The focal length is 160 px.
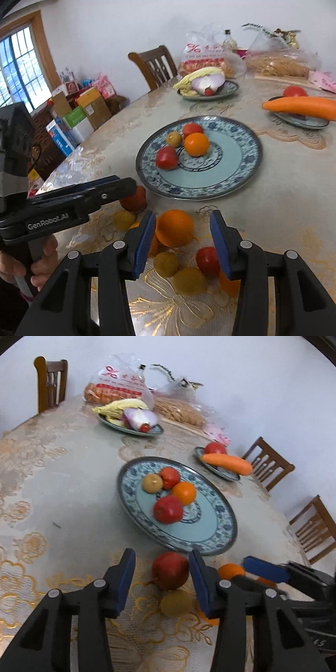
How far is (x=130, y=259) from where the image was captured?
0.069 m

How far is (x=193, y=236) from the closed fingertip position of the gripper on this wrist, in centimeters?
3.3

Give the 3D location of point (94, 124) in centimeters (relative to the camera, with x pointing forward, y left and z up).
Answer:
(156.3, 81.0, 47.5)

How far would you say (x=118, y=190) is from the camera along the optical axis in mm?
145

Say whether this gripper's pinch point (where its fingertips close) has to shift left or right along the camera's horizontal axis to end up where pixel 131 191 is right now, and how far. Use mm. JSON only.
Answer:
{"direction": "left", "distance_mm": 51}

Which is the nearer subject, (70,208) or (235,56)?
(70,208)

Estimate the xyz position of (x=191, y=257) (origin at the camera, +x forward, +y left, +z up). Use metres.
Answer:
(0.130, -0.020, -0.082)

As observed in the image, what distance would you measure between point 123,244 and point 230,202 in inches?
4.87

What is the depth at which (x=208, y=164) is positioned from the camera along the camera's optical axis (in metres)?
0.201

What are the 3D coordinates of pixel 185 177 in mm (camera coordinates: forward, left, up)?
(195, -21, -12)

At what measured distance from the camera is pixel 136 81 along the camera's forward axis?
143.3cm

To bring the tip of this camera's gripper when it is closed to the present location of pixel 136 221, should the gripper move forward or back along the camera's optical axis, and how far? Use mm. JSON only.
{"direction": "forward", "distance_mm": 44}

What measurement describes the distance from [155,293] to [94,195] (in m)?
0.102

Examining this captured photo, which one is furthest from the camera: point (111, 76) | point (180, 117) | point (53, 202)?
point (111, 76)

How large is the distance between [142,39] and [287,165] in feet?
4.903

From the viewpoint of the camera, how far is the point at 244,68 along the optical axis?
0.488 metres

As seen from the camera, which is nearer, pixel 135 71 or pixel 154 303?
pixel 154 303

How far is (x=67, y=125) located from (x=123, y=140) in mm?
1439

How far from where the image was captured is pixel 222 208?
0.157 meters

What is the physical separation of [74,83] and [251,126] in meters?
1.983

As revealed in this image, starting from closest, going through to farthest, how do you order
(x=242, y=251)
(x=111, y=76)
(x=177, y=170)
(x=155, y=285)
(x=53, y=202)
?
(x=242, y=251) → (x=53, y=202) → (x=155, y=285) → (x=177, y=170) → (x=111, y=76)

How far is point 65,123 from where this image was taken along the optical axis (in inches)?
52.21

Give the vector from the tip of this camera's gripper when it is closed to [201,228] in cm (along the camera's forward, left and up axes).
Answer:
(2.1, -1.9, -2.0)

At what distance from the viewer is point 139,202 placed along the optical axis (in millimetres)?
170

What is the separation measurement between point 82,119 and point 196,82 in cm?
149.3

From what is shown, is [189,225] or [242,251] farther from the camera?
[189,225]

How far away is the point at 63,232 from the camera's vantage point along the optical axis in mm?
190
